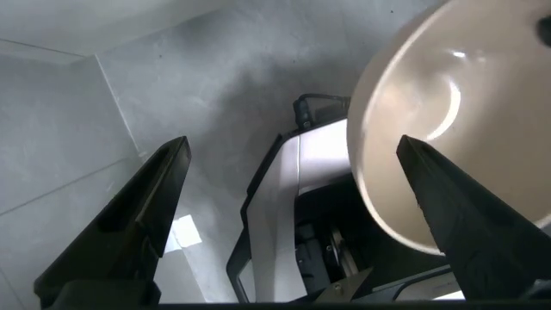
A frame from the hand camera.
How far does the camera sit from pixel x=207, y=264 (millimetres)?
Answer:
786 mm
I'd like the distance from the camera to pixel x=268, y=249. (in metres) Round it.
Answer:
0.50 m
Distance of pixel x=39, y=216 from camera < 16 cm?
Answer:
No
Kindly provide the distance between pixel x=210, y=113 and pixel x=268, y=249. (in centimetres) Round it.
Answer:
35 cm
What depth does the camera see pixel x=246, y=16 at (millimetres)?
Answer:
617 mm
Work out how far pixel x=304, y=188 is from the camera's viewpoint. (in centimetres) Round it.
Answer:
47 cm
